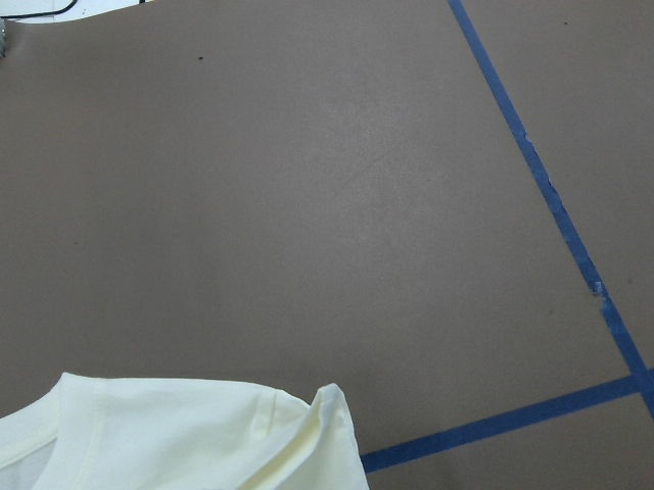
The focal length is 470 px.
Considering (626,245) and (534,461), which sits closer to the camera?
(534,461)

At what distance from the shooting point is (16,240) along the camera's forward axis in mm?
332

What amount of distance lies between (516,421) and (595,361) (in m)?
0.060

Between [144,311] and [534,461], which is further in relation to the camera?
[144,311]

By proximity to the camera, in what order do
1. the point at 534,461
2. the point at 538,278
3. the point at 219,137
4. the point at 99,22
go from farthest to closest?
the point at 99,22
the point at 219,137
the point at 538,278
the point at 534,461

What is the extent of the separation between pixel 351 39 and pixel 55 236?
269mm

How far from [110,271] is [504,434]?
26.8 centimetres

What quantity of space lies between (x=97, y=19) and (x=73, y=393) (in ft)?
1.026

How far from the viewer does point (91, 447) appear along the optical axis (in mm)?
277

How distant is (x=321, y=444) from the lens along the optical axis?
0.856 feet

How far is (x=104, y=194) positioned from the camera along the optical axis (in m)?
0.342

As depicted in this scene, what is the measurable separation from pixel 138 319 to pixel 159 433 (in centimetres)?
7.3

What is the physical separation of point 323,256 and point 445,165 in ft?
0.358

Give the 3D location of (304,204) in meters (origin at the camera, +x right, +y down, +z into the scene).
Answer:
(-0.017, -0.027, 0.330)

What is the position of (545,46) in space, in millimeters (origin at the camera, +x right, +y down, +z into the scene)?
(169, -154, 368)

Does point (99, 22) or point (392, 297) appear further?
point (99, 22)

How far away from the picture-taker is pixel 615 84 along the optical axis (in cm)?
35.1

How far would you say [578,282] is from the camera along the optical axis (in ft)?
0.977

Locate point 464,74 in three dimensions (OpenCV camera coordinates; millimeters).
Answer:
(105, -131, 363)

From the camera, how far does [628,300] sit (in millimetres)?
291

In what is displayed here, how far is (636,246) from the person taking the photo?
30.4 cm

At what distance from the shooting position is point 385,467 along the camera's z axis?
0.871ft

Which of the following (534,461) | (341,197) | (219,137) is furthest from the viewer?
(219,137)
